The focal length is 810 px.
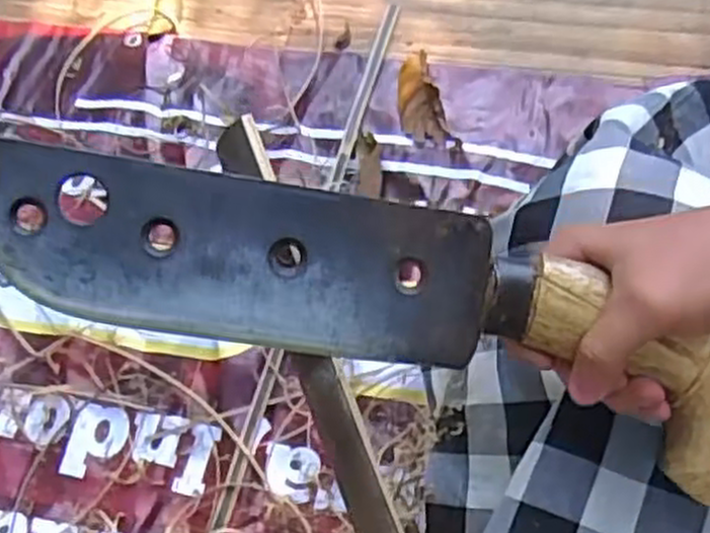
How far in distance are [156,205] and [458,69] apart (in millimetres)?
503

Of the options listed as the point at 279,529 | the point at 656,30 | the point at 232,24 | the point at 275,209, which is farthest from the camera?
the point at 232,24

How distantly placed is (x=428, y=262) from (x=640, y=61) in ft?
1.673

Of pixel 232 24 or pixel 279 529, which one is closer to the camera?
pixel 279 529

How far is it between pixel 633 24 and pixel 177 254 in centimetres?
61.1

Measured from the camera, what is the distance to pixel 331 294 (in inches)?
13.55

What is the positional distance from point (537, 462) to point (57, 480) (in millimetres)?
405

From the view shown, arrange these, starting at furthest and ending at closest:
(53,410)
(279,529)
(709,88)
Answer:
1. (53,410)
2. (279,529)
3. (709,88)

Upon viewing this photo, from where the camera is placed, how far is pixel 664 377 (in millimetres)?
345

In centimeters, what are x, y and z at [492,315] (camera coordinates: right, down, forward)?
(5.9, 2.1, 34.3)

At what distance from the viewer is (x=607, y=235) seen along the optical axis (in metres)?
0.357

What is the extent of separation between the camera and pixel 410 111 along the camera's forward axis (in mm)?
743

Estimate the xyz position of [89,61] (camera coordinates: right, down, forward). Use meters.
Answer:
(-0.272, -0.211, 0.847)

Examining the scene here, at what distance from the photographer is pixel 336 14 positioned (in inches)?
33.13

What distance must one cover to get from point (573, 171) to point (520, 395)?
128mm

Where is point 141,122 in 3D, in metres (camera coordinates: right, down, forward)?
(-0.205, -0.139, 0.789)

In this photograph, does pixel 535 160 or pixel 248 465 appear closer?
pixel 248 465

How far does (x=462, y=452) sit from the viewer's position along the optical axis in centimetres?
46.3

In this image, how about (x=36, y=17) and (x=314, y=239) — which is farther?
(x=36, y=17)

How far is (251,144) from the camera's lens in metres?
0.383

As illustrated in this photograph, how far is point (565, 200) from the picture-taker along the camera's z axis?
17.36 inches

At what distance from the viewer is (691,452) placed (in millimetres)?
351
